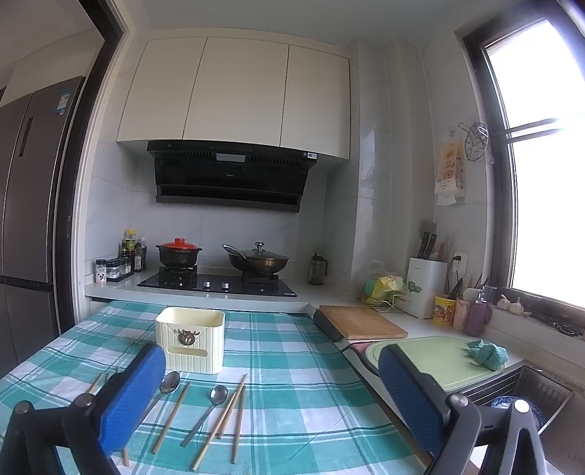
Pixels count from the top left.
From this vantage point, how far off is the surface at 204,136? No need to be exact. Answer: 117 centimetres
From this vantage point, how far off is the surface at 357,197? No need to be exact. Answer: 124 centimetres
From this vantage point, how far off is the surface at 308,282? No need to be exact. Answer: 157 centimetres
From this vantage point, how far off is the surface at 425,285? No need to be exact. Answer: 95 centimetres
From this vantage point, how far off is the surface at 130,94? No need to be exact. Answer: 107 centimetres
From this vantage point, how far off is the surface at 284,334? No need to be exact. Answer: 84 centimetres
